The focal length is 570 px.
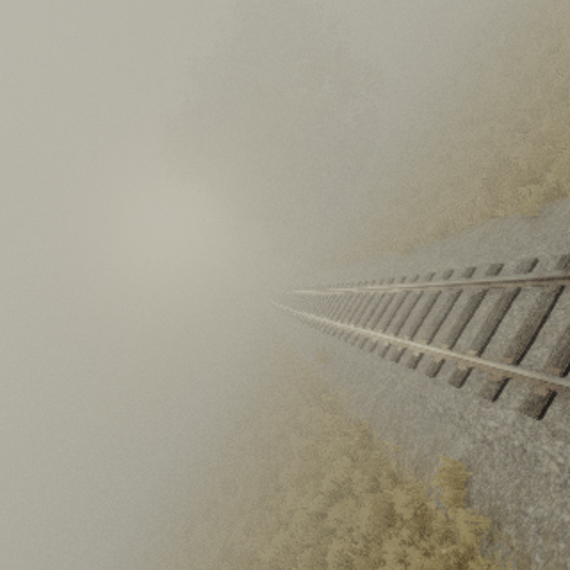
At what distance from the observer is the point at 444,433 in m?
9.33

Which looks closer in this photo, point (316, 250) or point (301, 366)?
point (301, 366)

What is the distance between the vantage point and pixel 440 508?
320 inches

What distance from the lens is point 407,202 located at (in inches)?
957

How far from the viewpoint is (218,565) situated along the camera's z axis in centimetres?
1839

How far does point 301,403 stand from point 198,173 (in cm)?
3479

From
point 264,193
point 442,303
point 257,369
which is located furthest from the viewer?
point 264,193

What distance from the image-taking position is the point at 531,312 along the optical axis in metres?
8.60

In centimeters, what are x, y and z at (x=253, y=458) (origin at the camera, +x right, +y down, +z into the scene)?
(-134, 730, 2378)

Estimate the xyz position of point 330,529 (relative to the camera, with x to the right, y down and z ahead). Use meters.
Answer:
(0.98, 5.38, 12.45)

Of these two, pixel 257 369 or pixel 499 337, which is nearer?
pixel 499 337

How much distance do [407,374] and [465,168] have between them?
396 inches

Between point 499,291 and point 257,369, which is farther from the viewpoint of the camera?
point 257,369

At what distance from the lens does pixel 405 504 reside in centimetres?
918

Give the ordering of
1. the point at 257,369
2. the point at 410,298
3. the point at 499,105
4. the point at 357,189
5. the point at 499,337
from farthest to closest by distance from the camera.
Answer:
the point at 357,189 > the point at 257,369 > the point at 499,105 > the point at 410,298 > the point at 499,337

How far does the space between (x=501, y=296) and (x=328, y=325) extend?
1433cm

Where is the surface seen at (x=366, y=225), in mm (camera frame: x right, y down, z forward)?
(4639, -3433, 33180)

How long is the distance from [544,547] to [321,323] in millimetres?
19675
